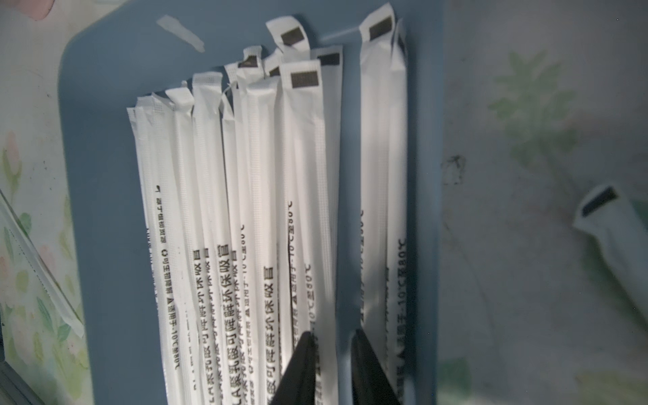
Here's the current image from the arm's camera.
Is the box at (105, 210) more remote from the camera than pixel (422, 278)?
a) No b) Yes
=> b)
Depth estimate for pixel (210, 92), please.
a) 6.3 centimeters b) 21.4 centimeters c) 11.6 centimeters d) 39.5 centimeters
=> c)
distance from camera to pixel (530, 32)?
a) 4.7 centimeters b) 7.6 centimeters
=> b)
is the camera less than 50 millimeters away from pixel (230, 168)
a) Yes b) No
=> b)
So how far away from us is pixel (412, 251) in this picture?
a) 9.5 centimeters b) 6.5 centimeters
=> a)
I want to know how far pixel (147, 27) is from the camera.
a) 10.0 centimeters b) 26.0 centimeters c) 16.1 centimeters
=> a)
